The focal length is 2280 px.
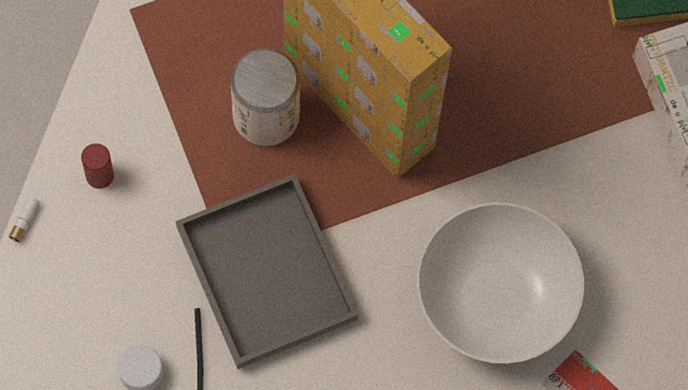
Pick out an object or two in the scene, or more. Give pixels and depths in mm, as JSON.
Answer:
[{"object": "box", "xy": [372, 71], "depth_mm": 2319}]

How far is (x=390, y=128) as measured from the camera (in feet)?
7.890

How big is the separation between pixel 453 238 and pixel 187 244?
0.287 meters

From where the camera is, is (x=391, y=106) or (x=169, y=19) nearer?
(x=391, y=106)

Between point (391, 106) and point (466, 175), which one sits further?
point (466, 175)

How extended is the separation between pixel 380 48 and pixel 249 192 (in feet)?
0.993

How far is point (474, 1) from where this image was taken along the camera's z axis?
2587 mm

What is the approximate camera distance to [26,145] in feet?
10.701

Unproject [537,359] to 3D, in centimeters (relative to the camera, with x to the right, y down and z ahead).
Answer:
(20.8, 17.7, 245.4)

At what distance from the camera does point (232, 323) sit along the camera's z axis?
2.453 meters

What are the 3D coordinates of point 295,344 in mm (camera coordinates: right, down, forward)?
(-52, 160, 2444)

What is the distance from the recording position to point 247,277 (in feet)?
8.104

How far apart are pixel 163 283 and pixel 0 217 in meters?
0.811

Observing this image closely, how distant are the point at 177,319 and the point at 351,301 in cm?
19.0

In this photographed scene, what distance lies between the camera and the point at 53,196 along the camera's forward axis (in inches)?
98.48

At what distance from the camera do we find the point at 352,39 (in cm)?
230.3

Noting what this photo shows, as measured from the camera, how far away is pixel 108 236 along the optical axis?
8.162 ft
